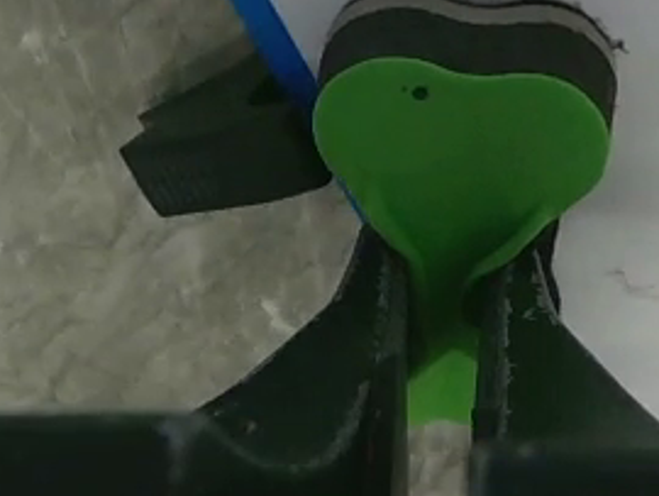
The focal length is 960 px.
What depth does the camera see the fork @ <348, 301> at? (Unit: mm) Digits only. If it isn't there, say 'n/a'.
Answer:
n/a
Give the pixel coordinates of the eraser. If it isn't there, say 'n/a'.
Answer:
<460, 140>
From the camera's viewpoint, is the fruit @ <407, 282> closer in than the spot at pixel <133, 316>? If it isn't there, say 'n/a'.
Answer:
n/a
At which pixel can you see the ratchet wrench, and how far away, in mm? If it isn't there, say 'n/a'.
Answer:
n/a
